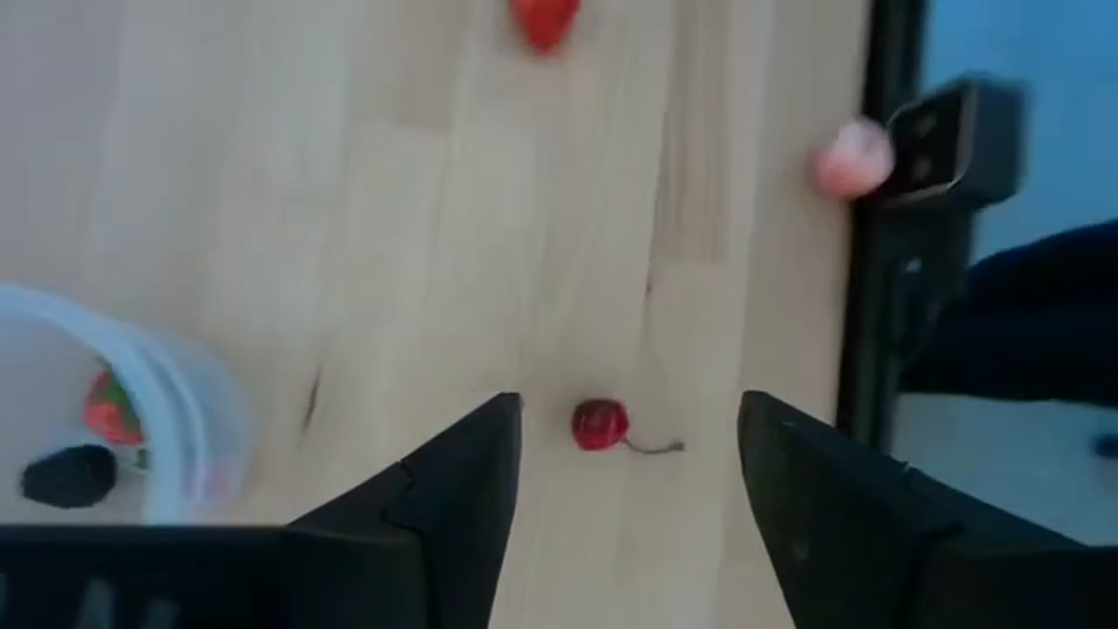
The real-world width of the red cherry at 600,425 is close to 24 mm.
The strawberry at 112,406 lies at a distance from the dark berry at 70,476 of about 37 mm.
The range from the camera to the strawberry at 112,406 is 198 mm.
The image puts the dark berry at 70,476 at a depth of 207 mm.
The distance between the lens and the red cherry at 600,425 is 236 mm.
